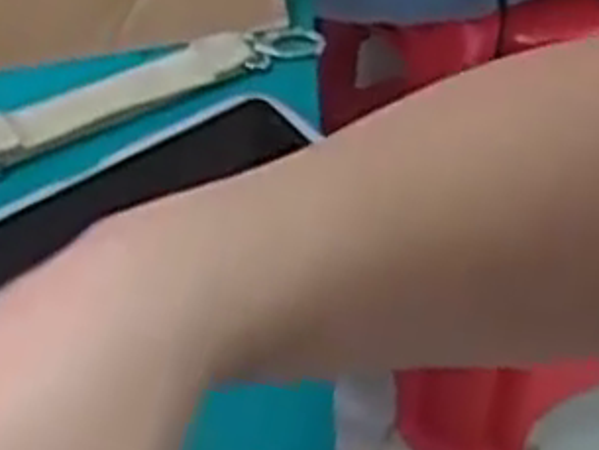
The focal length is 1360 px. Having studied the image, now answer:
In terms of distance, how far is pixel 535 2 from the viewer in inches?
40.03

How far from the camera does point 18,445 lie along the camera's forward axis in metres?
0.25

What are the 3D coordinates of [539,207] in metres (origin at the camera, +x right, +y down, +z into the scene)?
(0.056, -0.004, 0.319)

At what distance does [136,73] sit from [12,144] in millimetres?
68

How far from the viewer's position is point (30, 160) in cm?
57.6

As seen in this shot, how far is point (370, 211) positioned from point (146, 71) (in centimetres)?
33.2

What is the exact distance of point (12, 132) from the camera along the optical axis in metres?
0.58

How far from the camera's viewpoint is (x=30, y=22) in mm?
647

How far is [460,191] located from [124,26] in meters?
0.39

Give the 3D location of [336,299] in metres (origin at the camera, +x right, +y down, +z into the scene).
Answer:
(0.008, 0.016, 0.301)

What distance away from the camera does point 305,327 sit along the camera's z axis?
299 millimetres

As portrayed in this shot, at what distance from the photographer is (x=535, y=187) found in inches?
12.35

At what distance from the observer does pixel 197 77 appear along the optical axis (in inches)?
23.97

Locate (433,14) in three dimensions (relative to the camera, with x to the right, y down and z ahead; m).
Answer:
(0.102, -0.160, 1.027)

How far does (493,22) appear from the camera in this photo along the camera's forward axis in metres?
1.03

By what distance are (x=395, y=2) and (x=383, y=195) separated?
0.74 m
